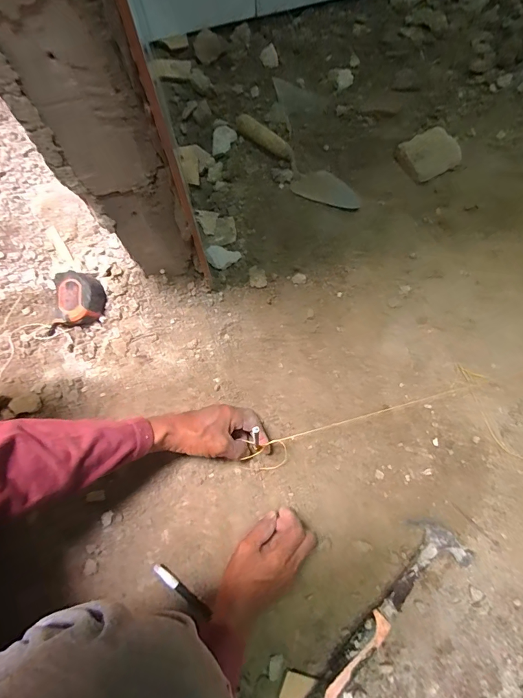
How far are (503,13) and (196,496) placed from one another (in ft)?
4.419

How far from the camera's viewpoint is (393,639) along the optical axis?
484mm

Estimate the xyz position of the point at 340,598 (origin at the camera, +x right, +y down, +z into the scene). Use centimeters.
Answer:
(10.7, 34.1, 50.6)

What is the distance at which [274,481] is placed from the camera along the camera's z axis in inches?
21.83

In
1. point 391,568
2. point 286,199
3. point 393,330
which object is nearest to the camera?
point 391,568

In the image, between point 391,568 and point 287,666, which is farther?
point 391,568

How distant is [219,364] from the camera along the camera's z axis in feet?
2.003

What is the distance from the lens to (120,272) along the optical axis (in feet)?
2.097

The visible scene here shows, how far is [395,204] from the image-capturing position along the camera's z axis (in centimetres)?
74.7

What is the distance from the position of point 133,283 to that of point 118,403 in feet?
0.665

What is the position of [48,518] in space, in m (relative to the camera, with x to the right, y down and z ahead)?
(-0.294, 0.234, 0.513)

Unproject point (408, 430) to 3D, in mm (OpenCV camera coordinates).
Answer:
(231, 128, 582)

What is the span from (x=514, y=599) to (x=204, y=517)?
43.6cm

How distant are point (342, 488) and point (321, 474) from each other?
0.120 feet

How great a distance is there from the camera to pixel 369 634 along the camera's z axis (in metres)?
0.466

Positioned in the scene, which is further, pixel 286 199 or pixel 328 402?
pixel 286 199

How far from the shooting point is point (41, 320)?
669 mm

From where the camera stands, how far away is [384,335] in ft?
2.090

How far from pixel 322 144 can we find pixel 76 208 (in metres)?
0.533

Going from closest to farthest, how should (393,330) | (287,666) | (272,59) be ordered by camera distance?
(287,666)
(393,330)
(272,59)

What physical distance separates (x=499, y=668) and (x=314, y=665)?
9.35 inches

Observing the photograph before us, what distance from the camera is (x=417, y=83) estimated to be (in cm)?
85.7

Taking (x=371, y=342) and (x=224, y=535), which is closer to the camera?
(x=224, y=535)
